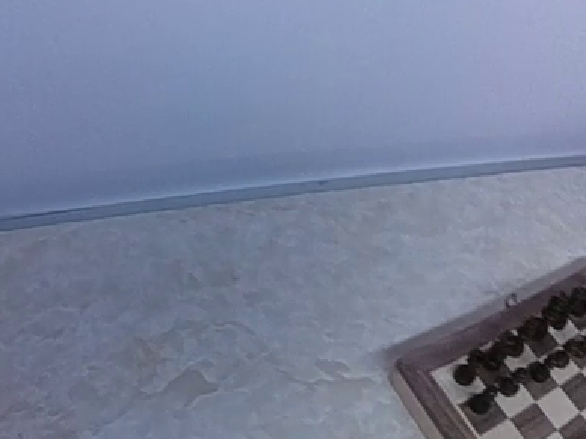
* **the spot at (585,313) distance from the spot at (251,139) (inches):** 15
* **depth at the spot at (243,353) (inches):** 16
* **the spot at (585,313) distance from lens (inches):** 17
* **est. distance the spot at (97,371) to the spot at (243,353) (inches):** 5
* **the spot at (381,382) range from camera (inches):** 16
* **sensor-to-spot at (76,356) distance (inches):** 15
* **the spot at (97,371) depth (inches):** 15
* **the spot at (298,11) depth from viewpoint (inches):** 18
